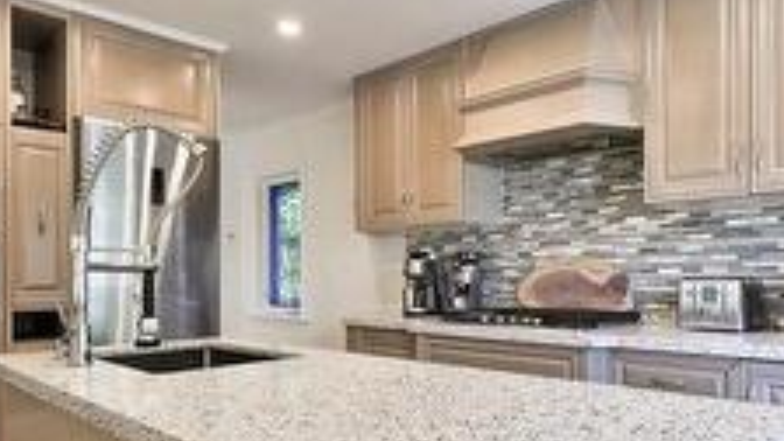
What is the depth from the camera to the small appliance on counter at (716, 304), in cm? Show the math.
Edge pixels: (676, 304), (765, 304)
Actual size parallel to the image plane ≈ 31.8 cm
Size in the image = 765 - 676 = 89 px
Focal length ≈ 680 px
Distance from the camera = focal length × actual size / size in the image = 680 × 31.8 / 89 = 243.0 cm
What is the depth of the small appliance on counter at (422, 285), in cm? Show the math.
Edge pixels: (423, 246), (422, 316)
Actual size parallel to the image plane ≈ 35.6 cm
Size in the image = √((423 - 422)² + (316 - 246)²) = 70 px
Distance from the camera = focal length × actual size / size in the image = 680 × 35.6 / 70 = 345.8 cm
